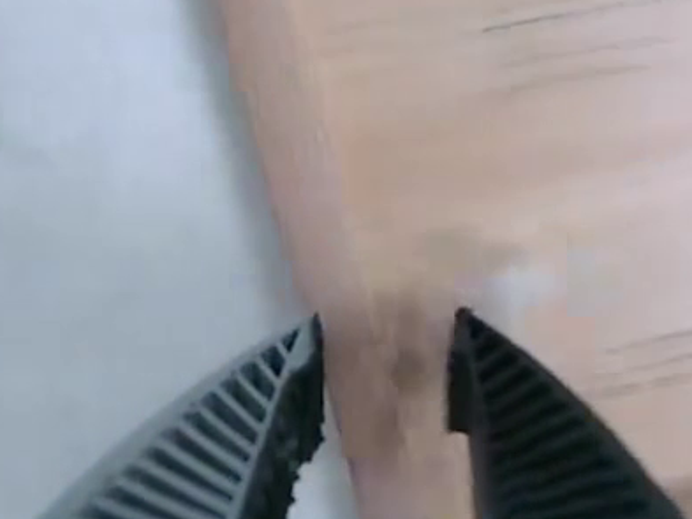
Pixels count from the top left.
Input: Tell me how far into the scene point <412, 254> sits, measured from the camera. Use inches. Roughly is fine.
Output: 5 in
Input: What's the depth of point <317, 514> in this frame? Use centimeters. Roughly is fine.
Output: 14 cm
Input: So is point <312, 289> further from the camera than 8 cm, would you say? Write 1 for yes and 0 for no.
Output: 1
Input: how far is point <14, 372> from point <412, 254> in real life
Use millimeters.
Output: 72 mm
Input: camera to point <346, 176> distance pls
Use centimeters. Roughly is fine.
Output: 13 cm
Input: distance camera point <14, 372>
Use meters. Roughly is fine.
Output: 0.14 m
